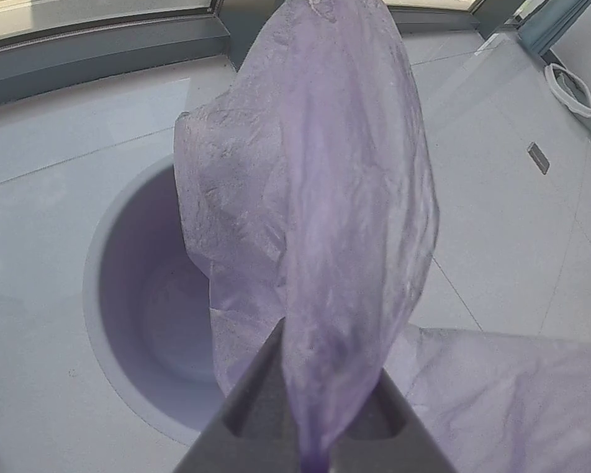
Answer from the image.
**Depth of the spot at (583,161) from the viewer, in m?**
It's 1.308 m away.

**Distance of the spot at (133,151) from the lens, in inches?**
Depth: 18.0 in.

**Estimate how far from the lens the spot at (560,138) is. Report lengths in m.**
That's 1.244 m.

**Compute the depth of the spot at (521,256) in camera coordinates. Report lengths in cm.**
Depth: 76.5 cm.

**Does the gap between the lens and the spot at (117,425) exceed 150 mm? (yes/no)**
yes

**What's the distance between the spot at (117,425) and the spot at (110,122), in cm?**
Roughly 42.5 cm in a straight line.

